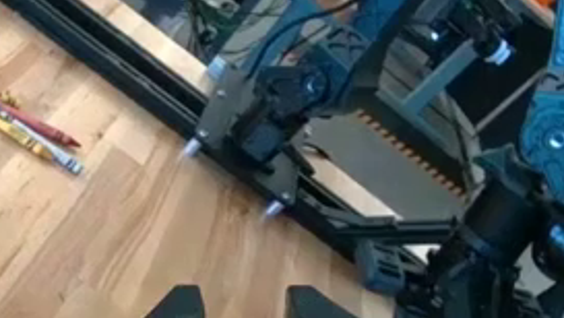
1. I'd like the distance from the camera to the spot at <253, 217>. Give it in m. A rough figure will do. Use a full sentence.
The spot at <253, 217> has a depth from the camera of 0.67 m.
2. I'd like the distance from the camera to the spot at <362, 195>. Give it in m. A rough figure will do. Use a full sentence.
The spot at <362, 195> has a depth from the camera of 0.86 m.
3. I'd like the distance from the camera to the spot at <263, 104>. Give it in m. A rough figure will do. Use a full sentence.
The spot at <263, 104> has a depth from the camera of 0.69 m.
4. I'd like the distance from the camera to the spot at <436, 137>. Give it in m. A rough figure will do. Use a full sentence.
The spot at <436, 137> has a depth from the camera of 4.10 m.
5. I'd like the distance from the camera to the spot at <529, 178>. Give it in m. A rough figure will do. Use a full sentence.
The spot at <529, 178> has a depth from the camera of 0.58 m.
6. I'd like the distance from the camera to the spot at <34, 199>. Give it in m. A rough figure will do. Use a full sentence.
The spot at <34, 199> has a depth from the camera of 0.48 m.
